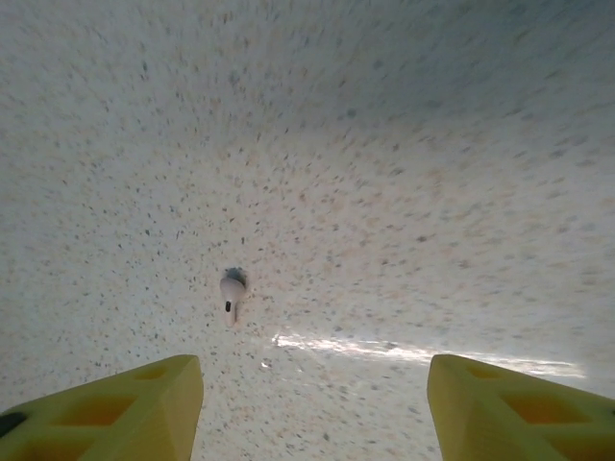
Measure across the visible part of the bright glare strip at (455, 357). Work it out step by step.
True span ≈ 16.1 cm
Opposite edges: (273, 341), (579, 369)
Span in the image = √((579 - 273)² + (369 - 341)²) = 307 px
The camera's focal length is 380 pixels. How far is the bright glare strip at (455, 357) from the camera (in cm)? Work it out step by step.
Depth = focal length × true span / span in the image = 380 × 16.1 / 307 = 19.9 cm
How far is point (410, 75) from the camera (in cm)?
18.3
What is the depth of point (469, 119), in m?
0.177
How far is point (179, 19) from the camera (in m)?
0.220
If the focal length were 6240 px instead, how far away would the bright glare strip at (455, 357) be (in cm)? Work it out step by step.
Depth = focal length × true span / span in the image = 6240 × 16.1 / 307 = 327.2 cm
